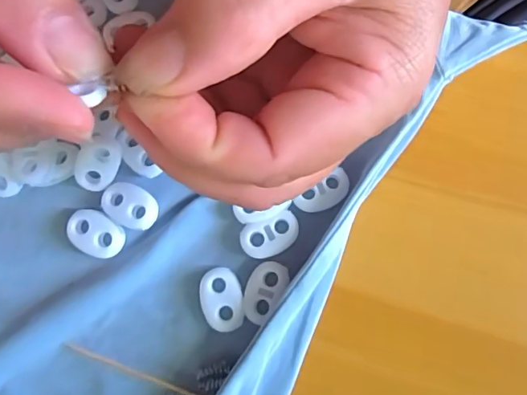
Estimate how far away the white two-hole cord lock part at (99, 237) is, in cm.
18.6
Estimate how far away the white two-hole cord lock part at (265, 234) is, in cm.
18.4
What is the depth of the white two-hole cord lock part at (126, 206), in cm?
18.7
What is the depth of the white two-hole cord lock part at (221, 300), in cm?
18.2
